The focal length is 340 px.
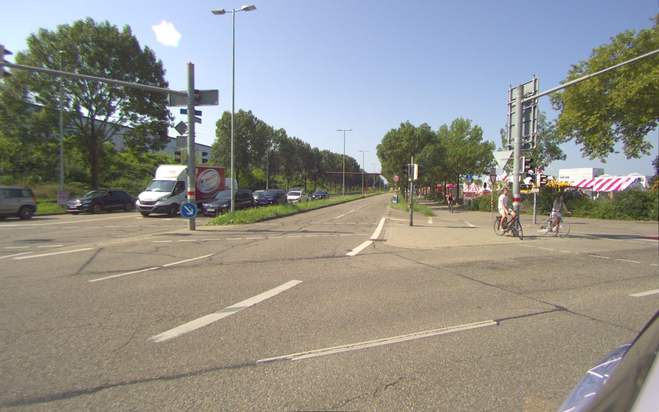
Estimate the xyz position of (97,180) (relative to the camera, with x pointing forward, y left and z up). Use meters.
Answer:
(31.82, 21.20, 1.97)

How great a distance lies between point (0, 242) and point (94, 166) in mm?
18793

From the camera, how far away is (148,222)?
1573 cm

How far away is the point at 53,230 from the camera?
40.2 ft

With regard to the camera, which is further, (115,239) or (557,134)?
(557,134)

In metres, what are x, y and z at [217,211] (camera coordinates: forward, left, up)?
(19.70, 6.20, -0.51)

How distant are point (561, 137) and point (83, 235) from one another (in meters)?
29.5

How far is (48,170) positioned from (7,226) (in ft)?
48.9

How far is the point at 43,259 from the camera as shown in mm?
7478

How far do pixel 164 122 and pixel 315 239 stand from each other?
2254 cm

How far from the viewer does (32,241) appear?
32.4ft

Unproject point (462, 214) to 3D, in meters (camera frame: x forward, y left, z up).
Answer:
(27.33, -11.06, -0.92)

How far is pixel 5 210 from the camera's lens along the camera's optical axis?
642 inches

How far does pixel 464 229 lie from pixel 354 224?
520 centimetres

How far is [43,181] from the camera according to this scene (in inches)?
1084

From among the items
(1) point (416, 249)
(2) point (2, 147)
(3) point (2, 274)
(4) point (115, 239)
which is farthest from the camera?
(2) point (2, 147)

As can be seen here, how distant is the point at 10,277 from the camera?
599 centimetres

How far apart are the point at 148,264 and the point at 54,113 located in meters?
23.3

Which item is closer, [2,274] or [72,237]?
[2,274]

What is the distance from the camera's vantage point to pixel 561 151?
1044 inches

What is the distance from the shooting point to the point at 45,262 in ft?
23.9

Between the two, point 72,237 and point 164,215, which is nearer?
point 72,237

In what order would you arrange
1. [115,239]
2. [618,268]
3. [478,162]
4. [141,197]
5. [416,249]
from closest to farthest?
[618,268], [416,249], [115,239], [141,197], [478,162]
